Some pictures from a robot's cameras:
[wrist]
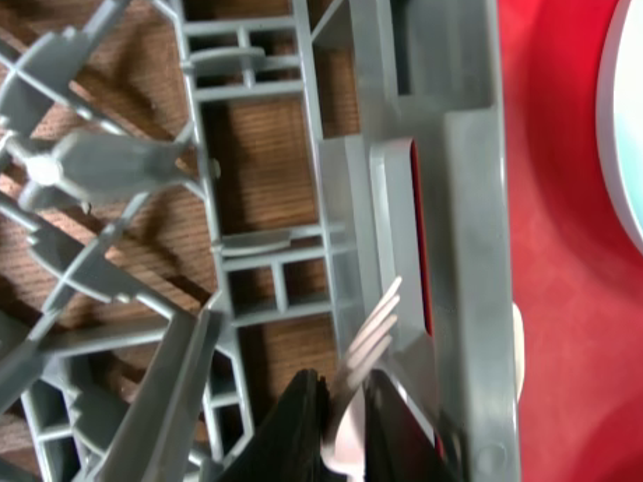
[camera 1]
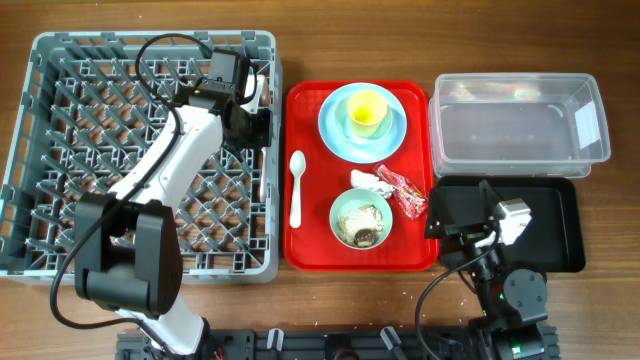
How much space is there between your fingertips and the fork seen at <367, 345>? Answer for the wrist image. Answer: About 1.1 cm
